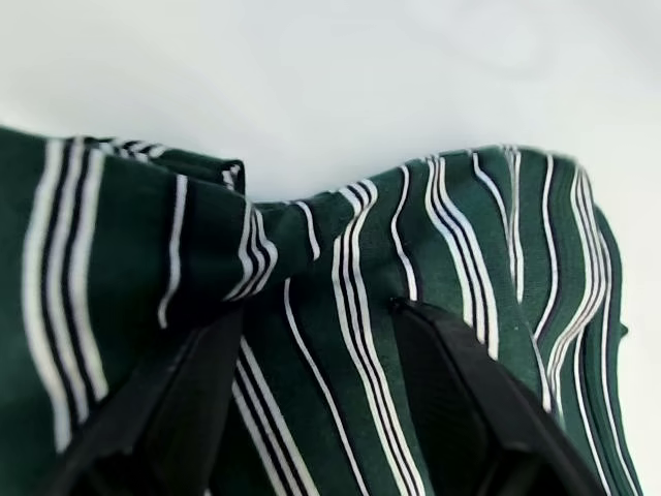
The camera is separated from the spot at pixel x=111, y=246 by 6.8 centimeters.
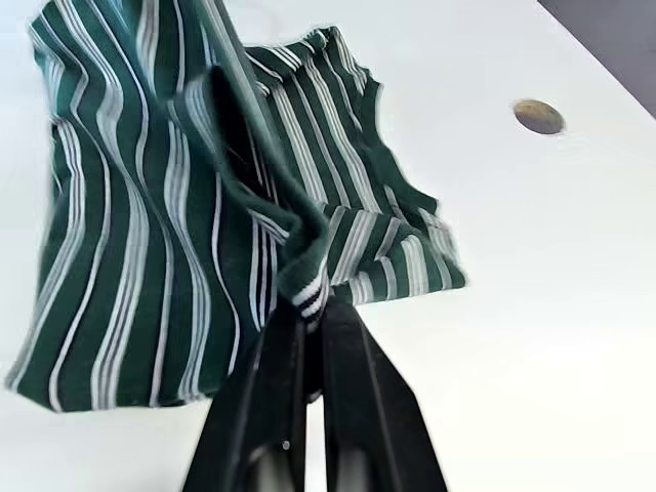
The camera is separated from the spot at pixel x=311, y=179 by 23.7 centimeters.
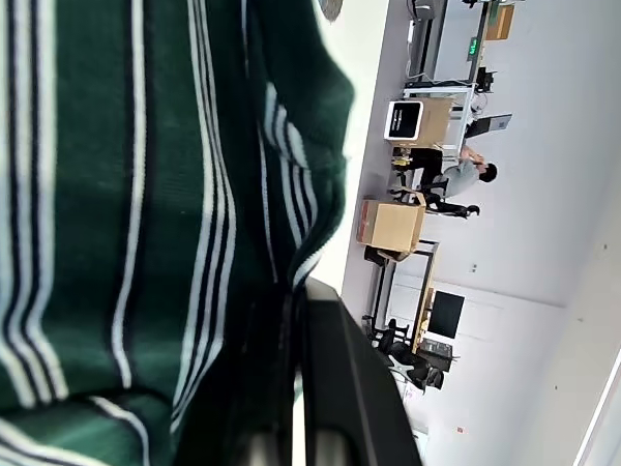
The camera is separated from the spot at pixel x=244, y=162 by 9.6 centimeters.
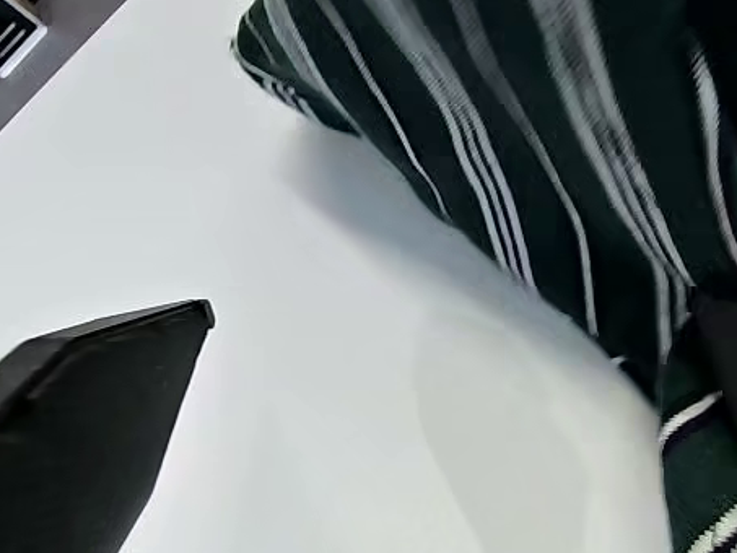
The camera is separated from the spot at pixel x=443, y=518 by 13.2 centimeters.
